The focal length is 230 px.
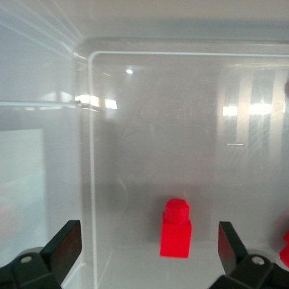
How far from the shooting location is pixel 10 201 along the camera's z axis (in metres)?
0.290

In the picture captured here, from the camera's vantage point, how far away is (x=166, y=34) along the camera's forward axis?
0.247m

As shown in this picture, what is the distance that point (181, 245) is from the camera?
0.237 metres

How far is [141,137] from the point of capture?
0.265 meters

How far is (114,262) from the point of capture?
0.287 m

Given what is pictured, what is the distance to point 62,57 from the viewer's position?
0.265 metres

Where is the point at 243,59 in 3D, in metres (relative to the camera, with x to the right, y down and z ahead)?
(0.108, -0.092, 0.244)

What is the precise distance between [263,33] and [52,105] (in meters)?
0.242

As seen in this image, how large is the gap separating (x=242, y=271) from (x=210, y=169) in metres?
0.173

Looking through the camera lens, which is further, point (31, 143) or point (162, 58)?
point (31, 143)

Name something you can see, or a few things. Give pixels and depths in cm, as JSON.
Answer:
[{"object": "small bright-red plastic block", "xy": [175, 229], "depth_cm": 23.6}]

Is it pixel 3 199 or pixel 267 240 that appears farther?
pixel 3 199

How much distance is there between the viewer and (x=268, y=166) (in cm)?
25.6

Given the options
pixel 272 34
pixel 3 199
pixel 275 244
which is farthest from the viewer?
pixel 3 199

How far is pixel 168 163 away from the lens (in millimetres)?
266

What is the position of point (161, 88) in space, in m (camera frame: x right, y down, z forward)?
(0.019, -0.062, 0.257)

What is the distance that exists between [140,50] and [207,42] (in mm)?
72

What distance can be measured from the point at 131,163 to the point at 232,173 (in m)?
0.117
